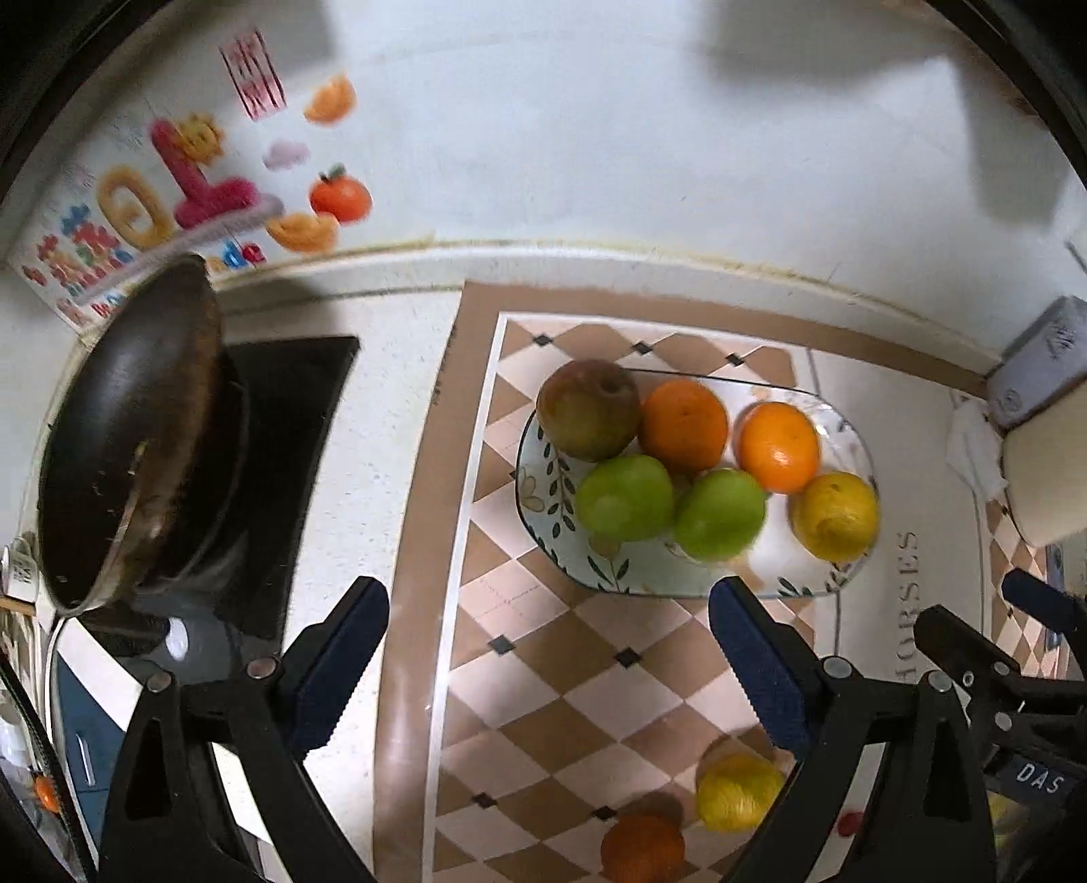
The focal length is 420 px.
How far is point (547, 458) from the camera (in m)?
0.283
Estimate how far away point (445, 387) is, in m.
0.326
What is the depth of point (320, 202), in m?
0.276
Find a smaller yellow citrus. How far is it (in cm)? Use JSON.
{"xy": [741, 786], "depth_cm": 16.9}
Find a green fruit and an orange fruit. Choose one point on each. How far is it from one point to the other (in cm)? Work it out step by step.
Green fruit: at (624, 501), depth ≈ 23.0 cm
Orange fruit: at (685, 421), depth ≈ 24.7 cm
Gap across the image ≈ 6.3 cm
Depth gap = 24.7 - 23.0 = 1.7 cm
Straight-line distance = sqrt(gap across the image^2 + depth gap^2) = sqrt(6.3^2 + 1.7^2) = 6.5 cm
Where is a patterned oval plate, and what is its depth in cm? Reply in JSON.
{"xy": [779, 568], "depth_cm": 25.1}
